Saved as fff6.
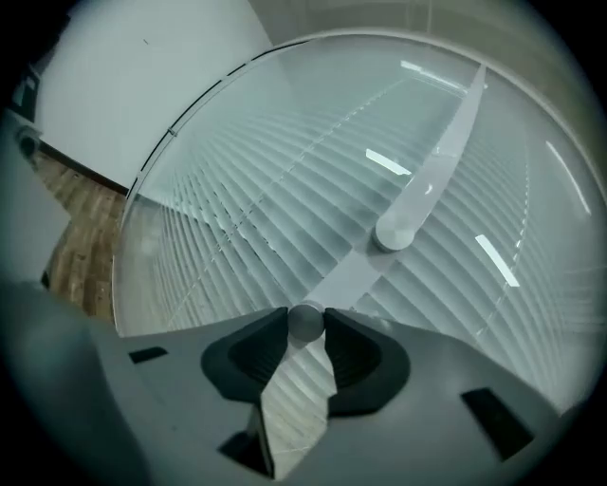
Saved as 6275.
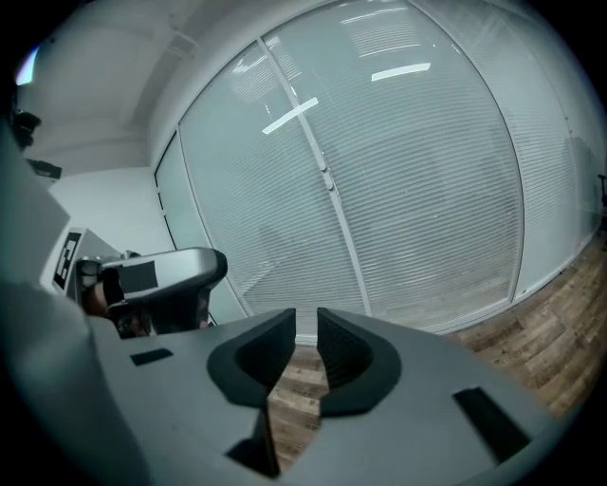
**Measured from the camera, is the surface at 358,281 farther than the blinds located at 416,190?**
Yes.

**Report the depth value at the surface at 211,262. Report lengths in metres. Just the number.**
0.099

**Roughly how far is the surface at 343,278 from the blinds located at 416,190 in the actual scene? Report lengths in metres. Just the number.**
0.653

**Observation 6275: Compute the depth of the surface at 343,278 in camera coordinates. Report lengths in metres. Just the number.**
0.873

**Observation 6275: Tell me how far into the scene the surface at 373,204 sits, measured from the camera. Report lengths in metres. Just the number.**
0.694

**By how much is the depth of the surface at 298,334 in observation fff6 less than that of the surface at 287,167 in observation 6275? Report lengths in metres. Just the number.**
0.702

